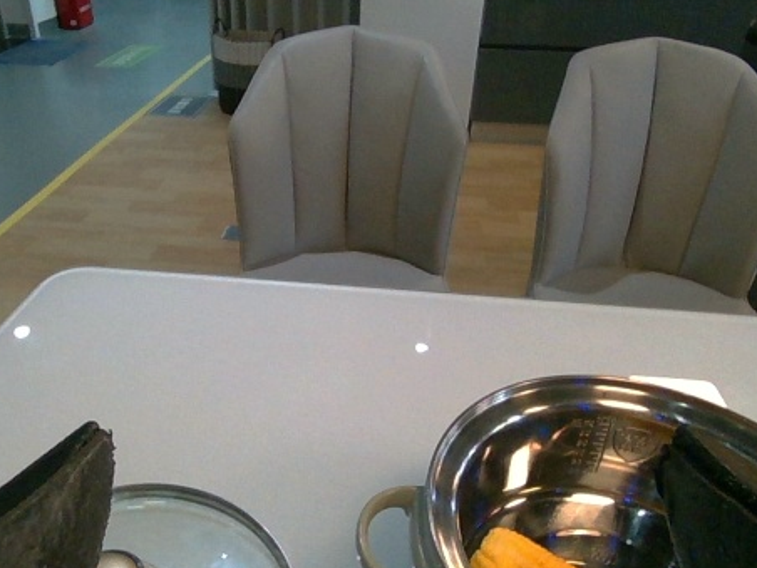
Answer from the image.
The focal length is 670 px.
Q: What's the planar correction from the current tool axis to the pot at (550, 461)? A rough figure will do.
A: Move the gripper 6 inches to the right and 9 inches down.
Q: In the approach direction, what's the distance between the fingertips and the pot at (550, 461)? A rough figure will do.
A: About 10 inches, forward only.
